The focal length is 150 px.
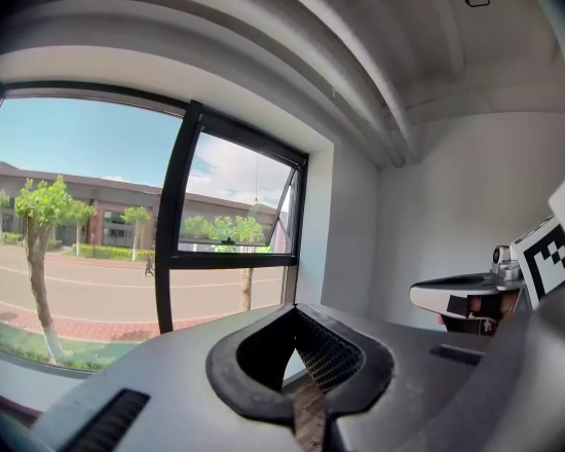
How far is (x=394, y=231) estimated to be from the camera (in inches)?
57.92

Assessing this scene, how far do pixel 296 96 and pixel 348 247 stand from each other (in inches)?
45.91

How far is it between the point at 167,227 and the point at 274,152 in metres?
0.851

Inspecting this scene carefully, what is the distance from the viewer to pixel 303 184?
1.235m

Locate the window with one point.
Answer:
[233, 233]

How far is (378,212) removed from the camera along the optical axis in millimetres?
1641

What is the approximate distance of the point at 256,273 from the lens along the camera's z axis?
114.6 cm

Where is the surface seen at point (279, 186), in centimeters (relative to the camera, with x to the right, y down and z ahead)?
(-2.4, -34.3, 132.2)

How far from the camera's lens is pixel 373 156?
146.2 cm

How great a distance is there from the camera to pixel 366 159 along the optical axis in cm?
146.2

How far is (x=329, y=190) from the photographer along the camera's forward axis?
104.0 cm

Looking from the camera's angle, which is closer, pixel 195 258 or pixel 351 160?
pixel 195 258

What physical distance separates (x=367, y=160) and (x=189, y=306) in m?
2.043

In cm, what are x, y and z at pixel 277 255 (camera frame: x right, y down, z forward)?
(-3.5, 21.3, 111.7)

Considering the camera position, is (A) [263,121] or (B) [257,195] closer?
(A) [263,121]

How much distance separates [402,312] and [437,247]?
0.793 metres

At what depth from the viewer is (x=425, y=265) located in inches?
46.03
